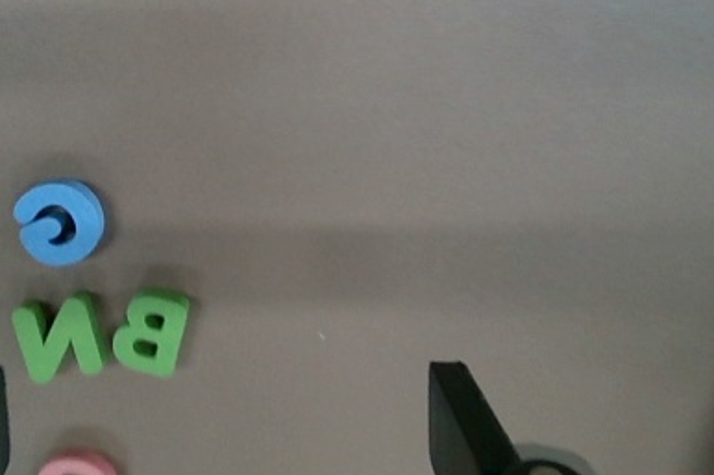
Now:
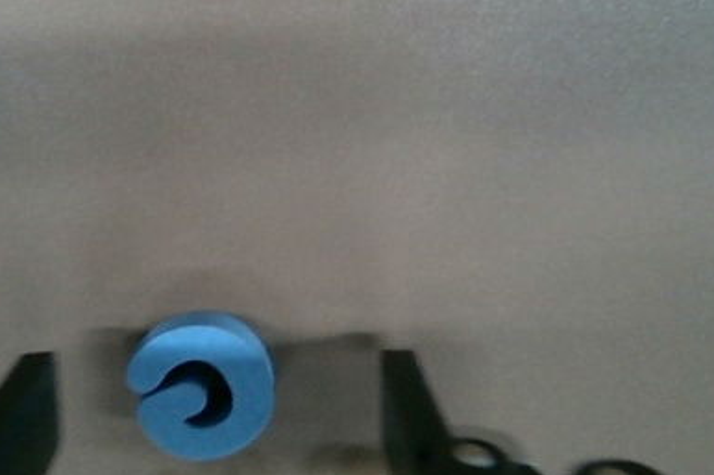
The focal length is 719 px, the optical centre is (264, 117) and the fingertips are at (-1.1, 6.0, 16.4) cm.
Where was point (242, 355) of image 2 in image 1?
[81, 202]
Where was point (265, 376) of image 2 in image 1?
[96, 215]
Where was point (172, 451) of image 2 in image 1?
[40, 259]
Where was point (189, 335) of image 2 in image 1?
[50, 189]
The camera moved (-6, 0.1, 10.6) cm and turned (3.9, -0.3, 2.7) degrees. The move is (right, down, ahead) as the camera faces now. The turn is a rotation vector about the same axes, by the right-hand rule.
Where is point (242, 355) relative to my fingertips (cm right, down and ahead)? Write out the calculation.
In image 1: (81, 202)
Lens distortion: small
With the camera's turn undone = (81, 202) rotated by (-3.9, 0.3, -2.7) degrees = (88, 261)
Disparity in x = 88 - 242 = -154 px
Pixels from centre = 88 - 264 = -176 px
Depth = (focal length · move right - pixels from centre · move ahead) / disparity = (719 · (-6) - (-176) · 10.6) / (-154) = (-4314 - (-1865.6)) / (-154) = -2448.4 / (-154) = 15.9 cm
Right of the camera = (x - centre x) · depth / focal length = (242 - 264) · 15.9 / 719 = -0.5 cm
Down from the camera = (y - centre y) · depth / focal length = (355 - 117) · 15.9 / 719 = 5.3 cm
From the fingertips = (right, down, depth) - fingertips = (-0.5, 5.3, 15.9) - (-1.1, 6.0, 16.4) = (0.6, -0.7, -0.5) cm
Would the fingertips close on that exact spot? yes
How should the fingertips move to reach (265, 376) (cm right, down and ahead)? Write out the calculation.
In image 1: (96, 215)
Lens distortion: small
With the camera's turn undone = (96, 215) rotated by (-3.9, 0.3, -2.7) degrees = (104, 273)
Disparity in x = 104 - 265 = -161 px
Pixels from centre = 104 - 264 = -160 px
Depth = (focal length · move right - pixels from centre · move ahead) / disparity = (719 · (-6) - (-160) · 10.6) / (-161) = (-4314 - (-1696)) / (-161) = -2618 / (-161) = 16.3 cm
Right of the camera = (x - centre x) · depth / focal length = (265 - 264) · 16.3 / 719 = 0.0 cm
Down from the camera = (y - centre y) · depth / focal length = (376 - 117) · 16.3 / 719 = 5.9 cm
From the fingertips = (right, down, depth) - fingertips = (0.0, 5.9, 16.3) - (-1.1, 6.0, 16.4) = (1.1, -0.1, -0.1) cm
Would the fingertips close on that exact spot? yes
